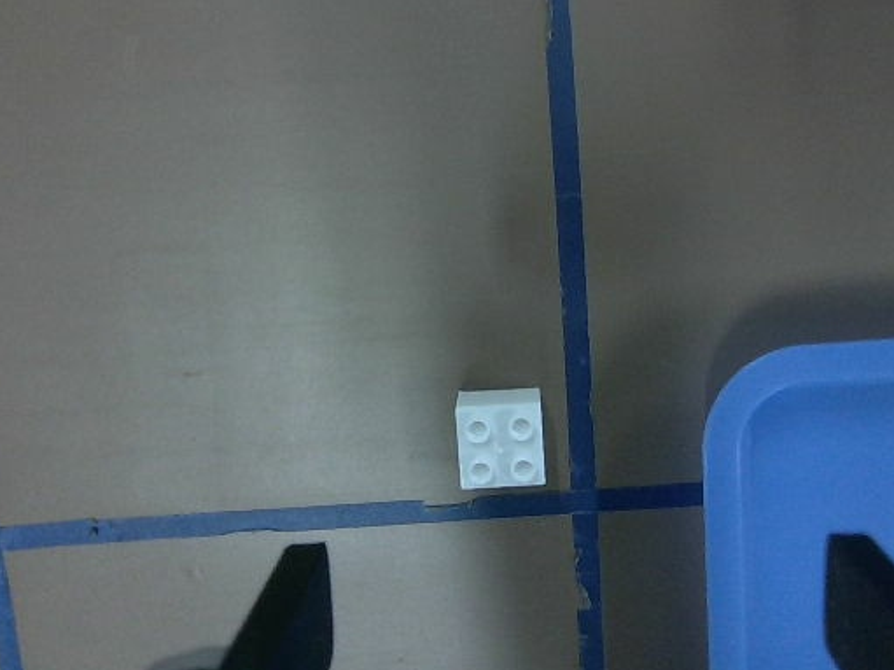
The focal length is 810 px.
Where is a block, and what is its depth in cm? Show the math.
Location: (497, 420)
Endpoints: (497, 390), (503, 487)
Size in the image = sqrt((503 - 497)**2 + (487 - 390)**2) = 97 px
Physical size ~ 3.6 cm
Depth = focal length * physical size / size in the image = 810 * 3.6 / 97 = 30.1 cm
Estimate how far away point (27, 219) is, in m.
0.309
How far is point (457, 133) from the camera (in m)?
0.305
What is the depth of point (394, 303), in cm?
31.4
